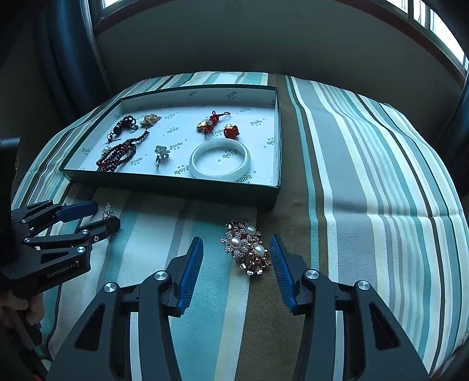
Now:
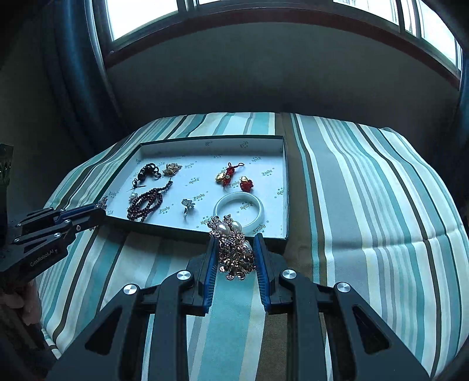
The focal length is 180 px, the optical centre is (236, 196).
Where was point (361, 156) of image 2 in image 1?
[362, 121]
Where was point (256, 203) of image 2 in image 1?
[241, 151]
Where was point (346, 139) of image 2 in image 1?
[344, 105]
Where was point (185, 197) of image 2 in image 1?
[160, 144]
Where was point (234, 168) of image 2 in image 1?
[218, 117]
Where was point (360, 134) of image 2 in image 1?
[359, 103]
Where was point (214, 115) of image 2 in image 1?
[202, 73]
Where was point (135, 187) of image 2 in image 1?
[110, 141]
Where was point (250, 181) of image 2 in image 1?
[235, 127]
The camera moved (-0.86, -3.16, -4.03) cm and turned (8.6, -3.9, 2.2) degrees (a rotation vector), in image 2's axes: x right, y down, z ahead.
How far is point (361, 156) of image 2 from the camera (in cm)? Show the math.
Match in image 1: (362, 121)
Lens distortion: too large to triangulate
Depth ≈ 31.0 cm
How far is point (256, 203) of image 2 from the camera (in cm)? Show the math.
Match in image 1: (241, 151)
Lens distortion: small
Corrected for the turn = (241, 151) rotated by (-8.6, 3.9, -2.2) degrees = (252, 178)
Parallax in y = 178 − 203 = -25 px
Pixels from centre = 178 − 196 = -18 px
Depth = (focal length × move down − pixels from centre × move ahead) / parallax = (180 × (-3.16) − (-18) × (-4.03)) / (-25) = (-568.8 − 72.54) / (-25) = -641.34 / (-25) = 25.7 cm
